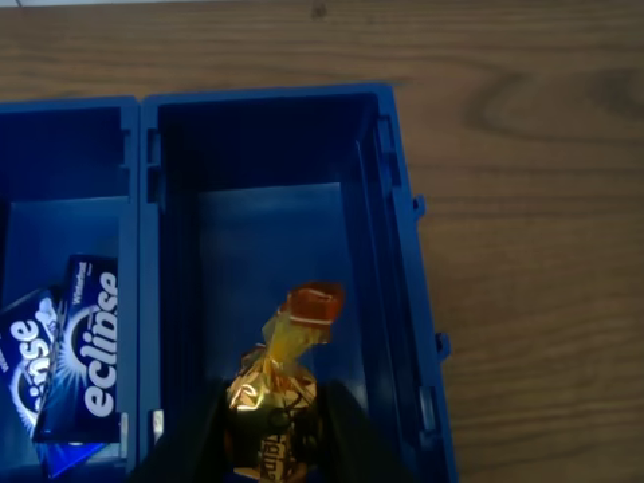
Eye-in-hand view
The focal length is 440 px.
The gold-wrapped candy at column 278, row 391 sits 0.080 m from the camera.
distance from the surface at column 507, row 246 to the gold-wrapped candy at column 278, row 391 is roughly 0.209 m
The estimated depth of the surface at column 544, row 267 from the camera is 0.254 m.
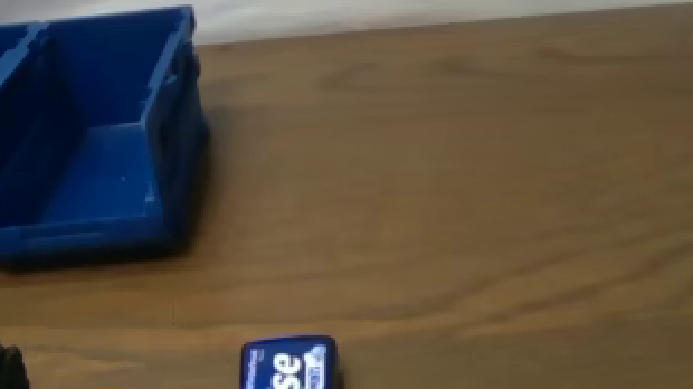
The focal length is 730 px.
The surface at column 580, row 79 sits 0.504 m from the camera.
distance from the surface at column 81, row 48 to the surface at column 36, row 229 is roughly 0.150 m
The estimated depth of the surface at column 7, row 106 from the camera is 0.397 m.
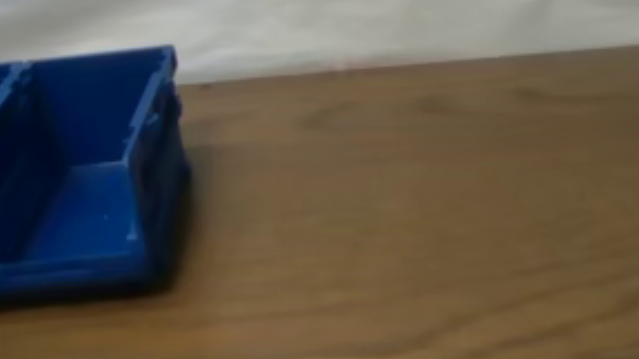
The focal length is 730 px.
The surface at column 296, row 322 sits 0.360 m from the camera.
distance from the surface at column 538, row 193 to the surface at column 475, row 218 is roughly 0.046 m
The estimated depth of the surface at column 256, row 244 from the camera is 0.417 m.
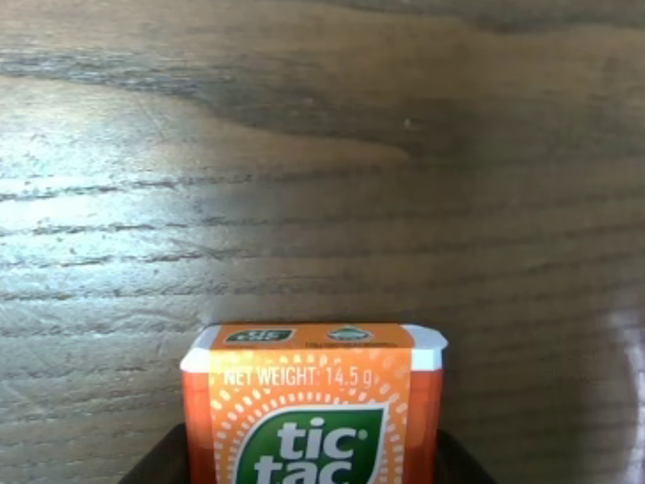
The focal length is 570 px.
The orange candy box at column 313, row 447 sits 0.077 m from the camera.
distance from the orange candy box at column 313, row 447 to the surface at column 340, row 80 is roughly 0.057 m
The estimated depth of the surface at column 432, row 181 from the camera is 0.098 m.
